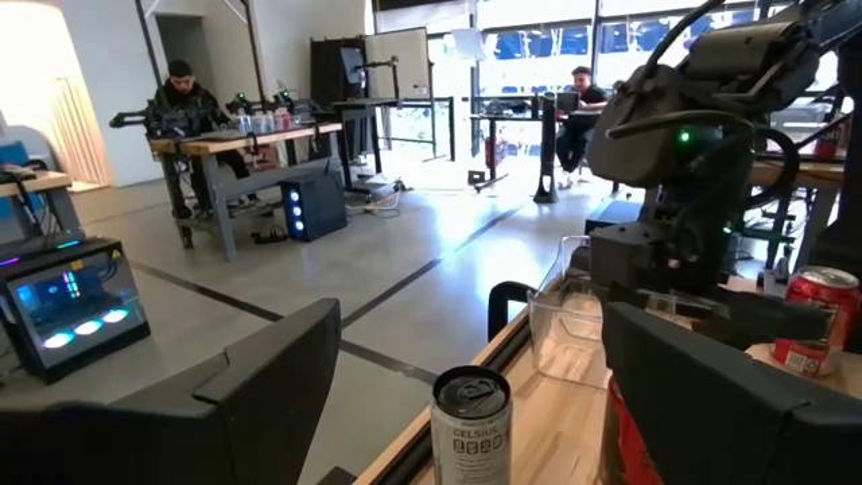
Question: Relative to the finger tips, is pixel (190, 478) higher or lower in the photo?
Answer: Pixel (190, 478) is lower in the photo.

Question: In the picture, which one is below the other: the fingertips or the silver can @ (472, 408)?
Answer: The silver can @ (472, 408) appears below the fingertips in the picture.

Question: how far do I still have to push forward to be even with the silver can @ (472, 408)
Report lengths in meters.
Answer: About 0.135 m along the axis.

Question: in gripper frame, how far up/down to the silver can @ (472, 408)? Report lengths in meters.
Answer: Move 0.142 m down.

